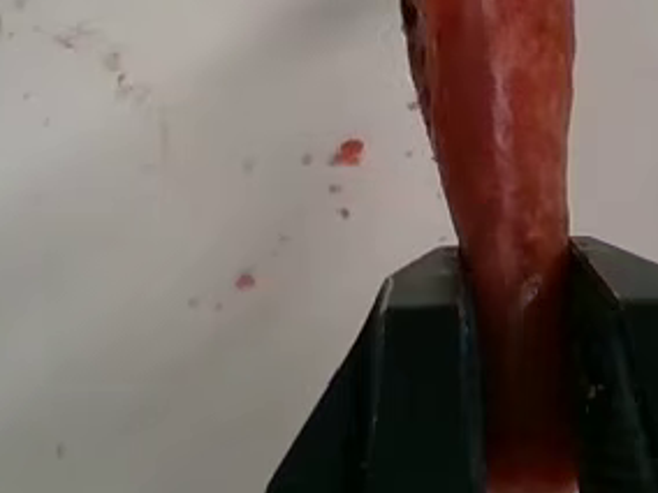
Looking at this photo, what's the depth of pixel (x=107, y=128) (centimeters)? Number only.
21.0
Looking at this photo, what's the depth of pixel (x=209, y=31) (centimeters)? Number only.
22.2
Looking at this photo, what's the depth of the sausage at (x=487, y=38) (centimeters)? Number only.
8.9
